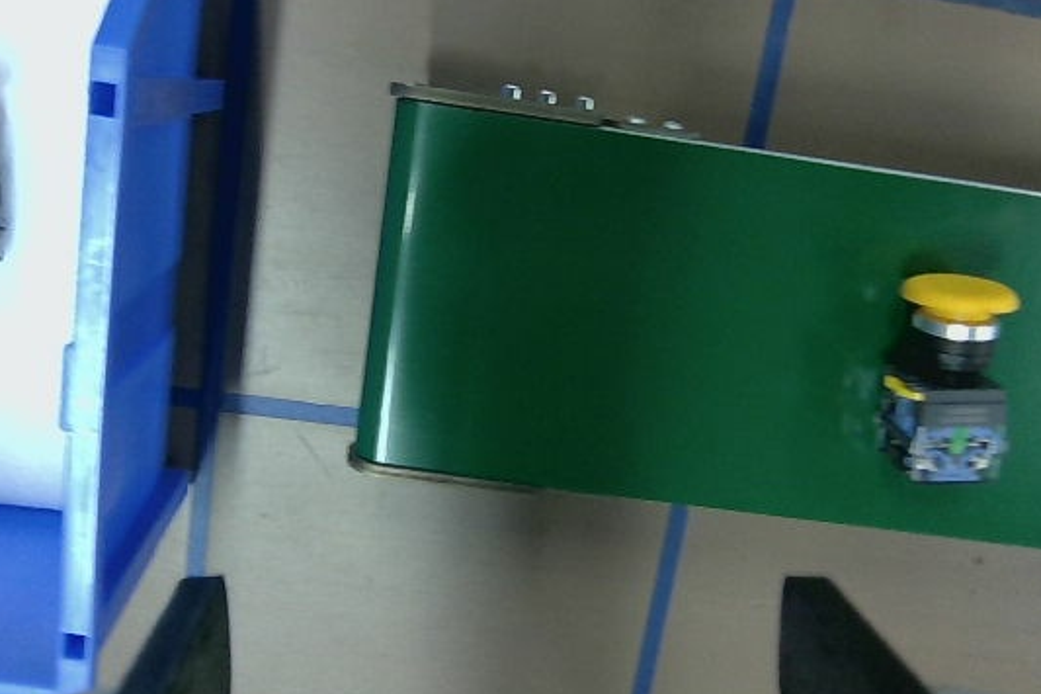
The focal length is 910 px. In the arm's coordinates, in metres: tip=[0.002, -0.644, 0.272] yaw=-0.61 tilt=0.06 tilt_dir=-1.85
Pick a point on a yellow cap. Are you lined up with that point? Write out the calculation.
Yellow cap: at (965, 300)
Going straight down, the gripper lands at: (467, 326)
Offset right in the picture ~ 0.194 m
Offset up in the picture ~ 0.009 m
Picture right, in the arm's axes = (cos(yaw), sin(yaw)) = (cos(-0.61), sin(-0.61)) = (0.820, -0.573)
Picture up, in the arm's axes = (-sin(yaw), cos(yaw)) = (0.573, 0.820)
Move = offset right * picture right + offset up * picture up = 0.194 * (0.820, -0.573) + 0.009 * (0.573, 0.820) = (0.164, -0.104) m
Target = tip + move = (0.002, -0.644) + (0.164, -0.104) = (0.166, -0.748) m
Length of the move = sqrt(0.164**2 + (-0.104)**2) = 0.194 m
Lined up (within 0.02 m)? 0.194 >= 0.02, so no
